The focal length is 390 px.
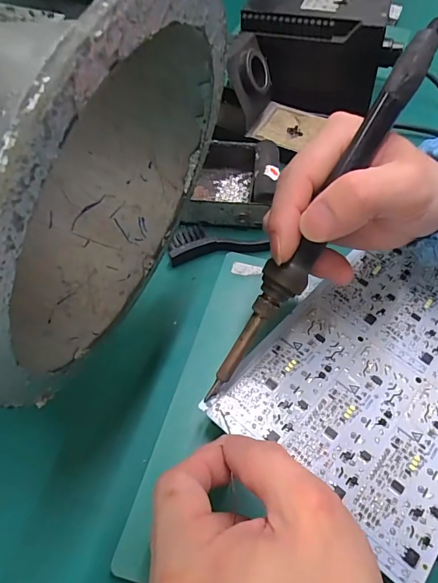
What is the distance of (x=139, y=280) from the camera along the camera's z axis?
0.250 m

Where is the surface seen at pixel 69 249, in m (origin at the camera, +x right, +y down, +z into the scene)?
(-0.084, -0.022, 0.231)

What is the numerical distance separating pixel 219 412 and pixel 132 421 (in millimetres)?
78

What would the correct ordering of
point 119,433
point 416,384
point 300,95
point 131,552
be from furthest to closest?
point 300,95, point 119,433, point 416,384, point 131,552

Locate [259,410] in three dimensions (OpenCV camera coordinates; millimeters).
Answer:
(23, 67, 209)

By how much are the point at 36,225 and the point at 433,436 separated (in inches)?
9.76

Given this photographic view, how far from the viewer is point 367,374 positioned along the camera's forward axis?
22.5 centimetres

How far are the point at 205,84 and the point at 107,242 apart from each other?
0.103m

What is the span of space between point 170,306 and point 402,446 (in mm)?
176

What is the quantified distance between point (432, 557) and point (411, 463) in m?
0.044

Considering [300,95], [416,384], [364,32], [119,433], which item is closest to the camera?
[416,384]

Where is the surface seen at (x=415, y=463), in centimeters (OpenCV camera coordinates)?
(10.5, 9.3, 19.3)

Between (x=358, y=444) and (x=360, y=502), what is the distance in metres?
0.029

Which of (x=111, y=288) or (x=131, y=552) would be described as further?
(x=111, y=288)

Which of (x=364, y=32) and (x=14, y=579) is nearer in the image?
(x=14, y=579)

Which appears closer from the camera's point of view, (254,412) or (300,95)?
(254,412)

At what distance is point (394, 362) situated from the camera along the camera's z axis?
9.05 inches

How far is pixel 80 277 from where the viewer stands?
231 millimetres

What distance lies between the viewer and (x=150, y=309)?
0.280 m

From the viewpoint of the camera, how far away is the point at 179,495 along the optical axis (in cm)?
14.2

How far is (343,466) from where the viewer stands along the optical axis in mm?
191

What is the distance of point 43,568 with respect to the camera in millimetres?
212

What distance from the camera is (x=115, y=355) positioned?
260 millimetres
